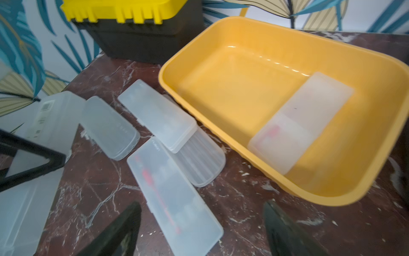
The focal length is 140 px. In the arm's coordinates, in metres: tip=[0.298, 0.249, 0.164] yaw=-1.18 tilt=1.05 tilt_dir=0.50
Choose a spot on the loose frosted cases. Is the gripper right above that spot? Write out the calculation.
Loose frosted cases: pixel (172, 199)
Spot straight below the gripper: (219, 219)
Offset right in the image ~ -0.072 m
Offset up in the image ~ 0.024 m
Image right, in the arm's axes = (cos(yaw), sin(yaw)) = (cos(-1.18), sin(-1.18)) = (0.381, -0.925)
Image up, in the arm's axes = (-sin(yaw), cos(yaw)) = (0.925, 0.381)
Move = offset right * image right + offset up * image up = -0.072 * (0.381, -0.925) + 0.024 * (0.925, 0.381) = (-0.005, 0.076) m
Target = tip + move = (0.298, 0.249) + (-0.005, 0.076) = (0.293, 0.325) m
Distance to move = sqrt((-0.005)**2 + 0.076**2) = 0.076 m
Lined up (within 0.02 m)? 0.076 >= 0.02, so no
